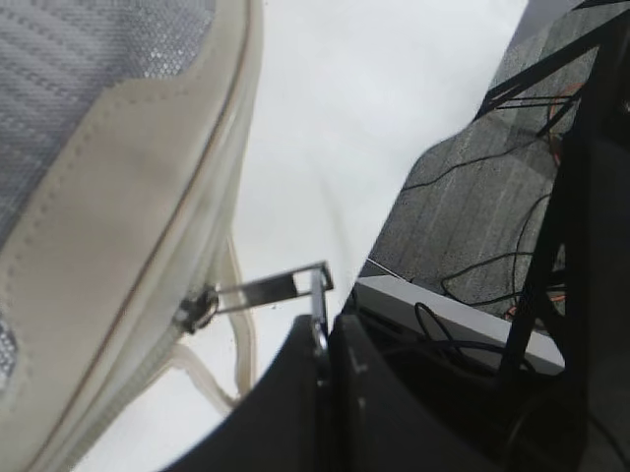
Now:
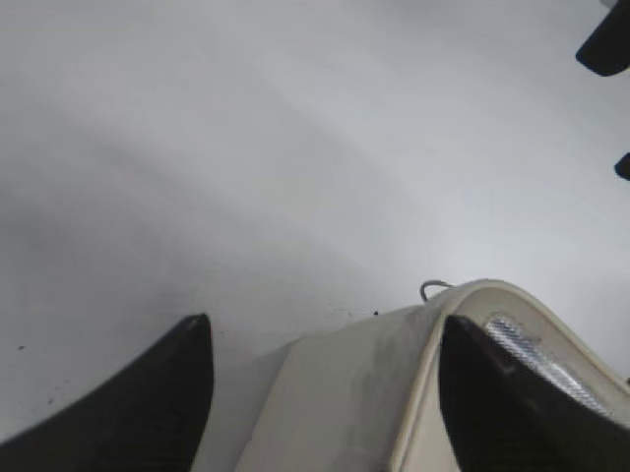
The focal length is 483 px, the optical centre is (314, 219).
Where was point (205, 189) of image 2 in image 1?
out of view
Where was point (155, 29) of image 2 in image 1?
out of view
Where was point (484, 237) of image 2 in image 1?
out of view
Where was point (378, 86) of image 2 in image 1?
out of view
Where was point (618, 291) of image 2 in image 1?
[455, 38]
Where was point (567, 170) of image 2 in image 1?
out of view
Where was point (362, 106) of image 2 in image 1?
out of view
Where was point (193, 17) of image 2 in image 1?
out of view
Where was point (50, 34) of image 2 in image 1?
out of view
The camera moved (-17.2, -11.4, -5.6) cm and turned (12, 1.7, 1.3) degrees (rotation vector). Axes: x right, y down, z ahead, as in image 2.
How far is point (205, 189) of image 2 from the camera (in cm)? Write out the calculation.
Same point in image 1: out of view, so can't triangulate
Estimated depth ≈ 30.8 cm
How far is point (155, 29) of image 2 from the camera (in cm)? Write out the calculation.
Same point in image 1: out of view, so can't triangulate
Estimated depth ≈ 33.6 cm
